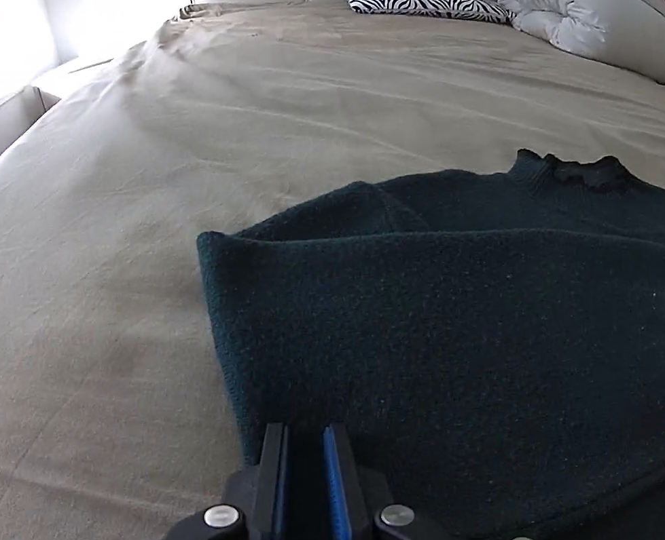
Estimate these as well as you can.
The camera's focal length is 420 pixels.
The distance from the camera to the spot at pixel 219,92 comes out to 43.1 cm.
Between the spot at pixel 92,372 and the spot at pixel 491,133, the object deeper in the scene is the spot at pixel 491,133.
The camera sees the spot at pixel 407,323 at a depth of 15.3 cm.
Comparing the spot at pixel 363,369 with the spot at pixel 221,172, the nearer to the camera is the spot at pixel 363,369.
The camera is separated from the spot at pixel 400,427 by 12.2 cm.
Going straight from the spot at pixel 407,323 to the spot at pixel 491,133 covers 27.6 cm.
